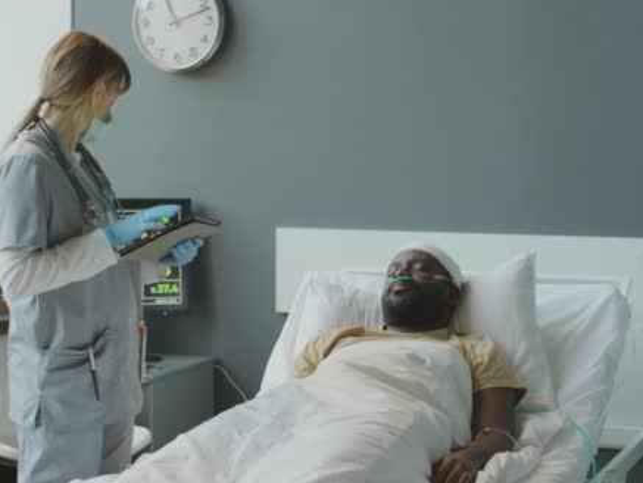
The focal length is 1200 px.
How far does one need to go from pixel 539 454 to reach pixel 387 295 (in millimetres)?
621

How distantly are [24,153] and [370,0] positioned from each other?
1.45m

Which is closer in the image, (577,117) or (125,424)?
(125,424)

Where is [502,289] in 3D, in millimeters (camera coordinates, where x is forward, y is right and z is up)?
(3048, 456, -121)

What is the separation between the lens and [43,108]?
2.68 m

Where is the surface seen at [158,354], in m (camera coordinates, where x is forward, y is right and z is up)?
(3.99, -0.54, -0.37)

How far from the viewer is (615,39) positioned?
3425 millimetres

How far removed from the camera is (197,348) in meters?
3.95

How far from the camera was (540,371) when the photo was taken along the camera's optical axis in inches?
117

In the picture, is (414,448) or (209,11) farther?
(209,11)

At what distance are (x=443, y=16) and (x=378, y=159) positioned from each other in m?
0.47

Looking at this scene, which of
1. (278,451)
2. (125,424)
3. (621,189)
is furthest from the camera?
(621,189)

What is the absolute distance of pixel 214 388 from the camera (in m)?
3.94

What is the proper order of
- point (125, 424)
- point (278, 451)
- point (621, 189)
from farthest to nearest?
point (621, 189) → point (125, 424) → point (278, 451)

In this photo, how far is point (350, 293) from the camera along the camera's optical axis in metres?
3.20

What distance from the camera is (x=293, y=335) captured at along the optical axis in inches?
129

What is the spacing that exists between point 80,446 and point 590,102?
176 centimetres

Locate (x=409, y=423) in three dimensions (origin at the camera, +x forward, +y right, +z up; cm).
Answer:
(239, 17, -36)

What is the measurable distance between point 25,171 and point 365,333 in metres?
0.95

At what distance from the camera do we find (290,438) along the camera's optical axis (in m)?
2.46

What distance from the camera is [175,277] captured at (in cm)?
386

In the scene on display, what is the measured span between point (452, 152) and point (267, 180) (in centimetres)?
60

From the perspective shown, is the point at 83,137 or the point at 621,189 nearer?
the point at 83,137
